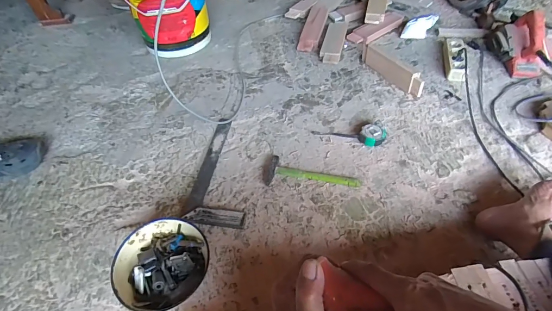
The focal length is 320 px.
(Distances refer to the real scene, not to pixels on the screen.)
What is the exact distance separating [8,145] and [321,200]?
871 mm

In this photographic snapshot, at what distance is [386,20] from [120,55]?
3.497 ft

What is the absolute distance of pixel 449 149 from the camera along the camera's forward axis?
876 mm

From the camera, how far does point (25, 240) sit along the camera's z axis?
2.540 ft

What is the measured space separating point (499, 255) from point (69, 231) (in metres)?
0.983

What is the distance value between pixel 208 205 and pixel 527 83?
3.409ft

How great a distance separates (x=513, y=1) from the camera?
133.3 centimetres

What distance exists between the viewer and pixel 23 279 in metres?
0.713

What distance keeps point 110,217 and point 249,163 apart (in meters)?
0.373

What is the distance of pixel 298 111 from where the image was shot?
3.295ft

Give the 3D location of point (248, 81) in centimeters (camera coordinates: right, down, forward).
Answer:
(-9.7, -25.6, 112.5)

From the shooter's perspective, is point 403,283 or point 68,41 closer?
point 403,283

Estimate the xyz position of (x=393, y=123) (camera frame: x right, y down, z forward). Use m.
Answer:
(0.344, -0.093, 0.948)

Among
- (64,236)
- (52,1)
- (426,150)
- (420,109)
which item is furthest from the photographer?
(52,1)

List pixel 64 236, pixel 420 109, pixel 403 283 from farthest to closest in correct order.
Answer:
pixel 420 109 → pixel 64 236 → pixel 403 283

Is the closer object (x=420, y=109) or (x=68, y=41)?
(x=420, y=109)

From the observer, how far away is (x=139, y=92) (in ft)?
3.758

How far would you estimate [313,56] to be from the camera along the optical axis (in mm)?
1217

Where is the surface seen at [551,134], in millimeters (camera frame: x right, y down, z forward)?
(731, -57, 859)

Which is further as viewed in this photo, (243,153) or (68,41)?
(68,41)

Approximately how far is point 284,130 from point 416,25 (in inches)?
28.37

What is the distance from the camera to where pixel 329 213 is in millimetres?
776

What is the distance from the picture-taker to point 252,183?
0.852 metres
